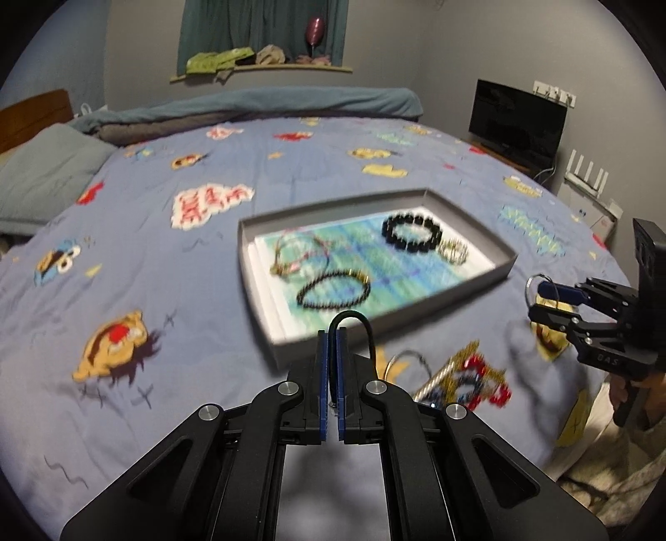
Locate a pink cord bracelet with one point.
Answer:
[300, 254]

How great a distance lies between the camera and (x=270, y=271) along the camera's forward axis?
27.1 centimetres

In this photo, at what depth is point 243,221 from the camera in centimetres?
29.7

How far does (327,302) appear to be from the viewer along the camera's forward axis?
0.241 meters

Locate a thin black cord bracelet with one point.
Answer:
(366, 329)

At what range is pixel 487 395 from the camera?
0.605 feet

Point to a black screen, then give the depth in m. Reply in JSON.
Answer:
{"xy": [516, 121], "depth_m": 1.078}

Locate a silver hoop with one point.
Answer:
[406, 360]

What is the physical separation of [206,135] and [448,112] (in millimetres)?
1860

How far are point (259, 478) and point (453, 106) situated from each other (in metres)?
2.288

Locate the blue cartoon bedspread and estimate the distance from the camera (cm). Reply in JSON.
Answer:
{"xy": [146, 271], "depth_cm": 26.2}

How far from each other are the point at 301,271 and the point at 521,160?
1.661 metres

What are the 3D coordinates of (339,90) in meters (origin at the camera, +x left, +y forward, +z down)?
(-0.032, 1.044, -0.927)

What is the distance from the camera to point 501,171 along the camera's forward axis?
670mm

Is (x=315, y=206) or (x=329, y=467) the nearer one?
(x=329, y=467)

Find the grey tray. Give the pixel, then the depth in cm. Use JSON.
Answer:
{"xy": [506, 266], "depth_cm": 24.9}

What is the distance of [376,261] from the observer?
11.43 inches

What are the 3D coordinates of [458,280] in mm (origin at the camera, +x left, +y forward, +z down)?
(-143, 268, 6)

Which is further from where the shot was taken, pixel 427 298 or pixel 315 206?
pixel 315 206

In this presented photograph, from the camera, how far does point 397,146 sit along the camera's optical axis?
701 mm

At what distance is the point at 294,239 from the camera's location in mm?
315

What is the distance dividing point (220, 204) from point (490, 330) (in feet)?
1.370

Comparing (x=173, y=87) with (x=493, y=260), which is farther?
(x=173, y=87)
